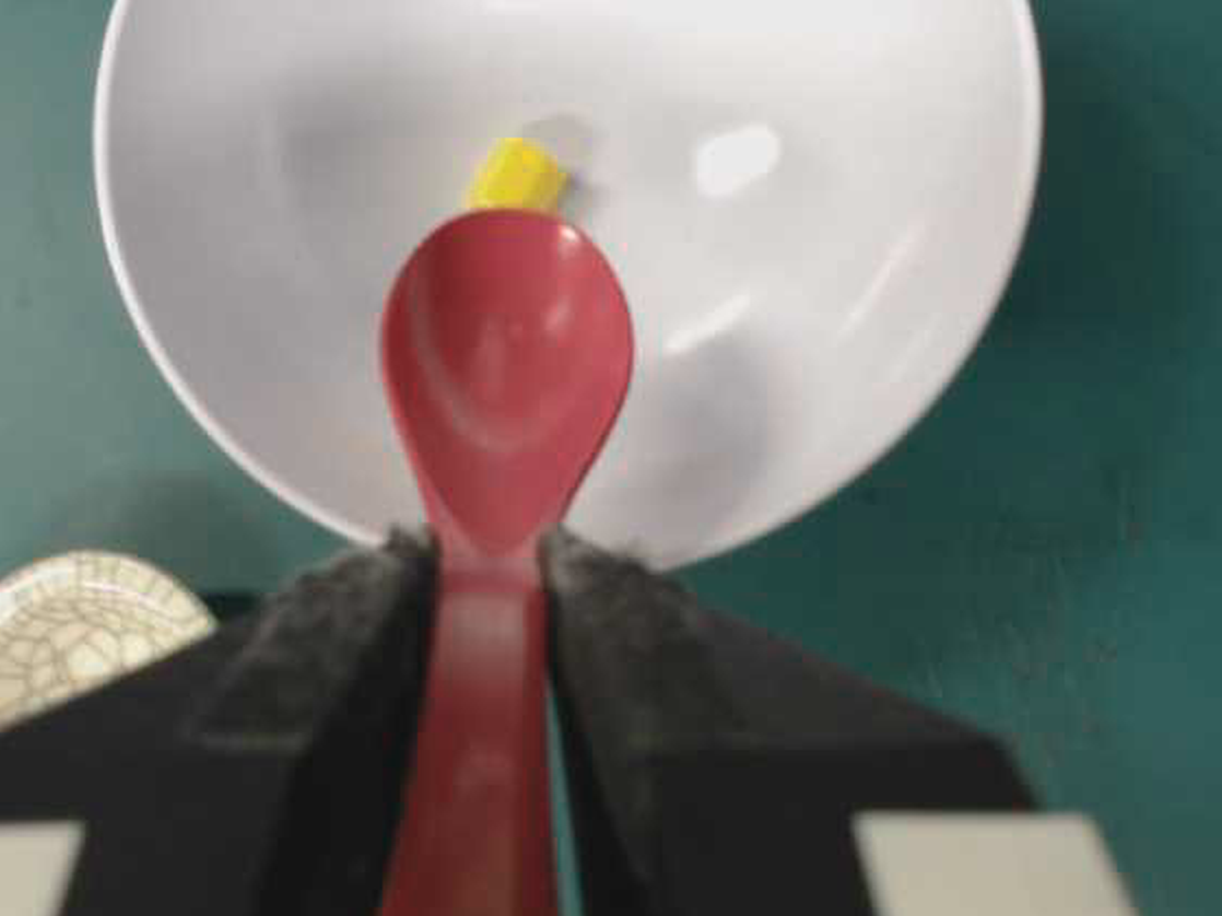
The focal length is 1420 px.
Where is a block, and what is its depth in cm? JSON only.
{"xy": [517, 171], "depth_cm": 27.4}
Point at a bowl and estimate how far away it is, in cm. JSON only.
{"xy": [853, 226], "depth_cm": 26.0}
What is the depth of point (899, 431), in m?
0.216
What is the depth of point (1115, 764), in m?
0.275
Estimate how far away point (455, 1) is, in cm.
28.8
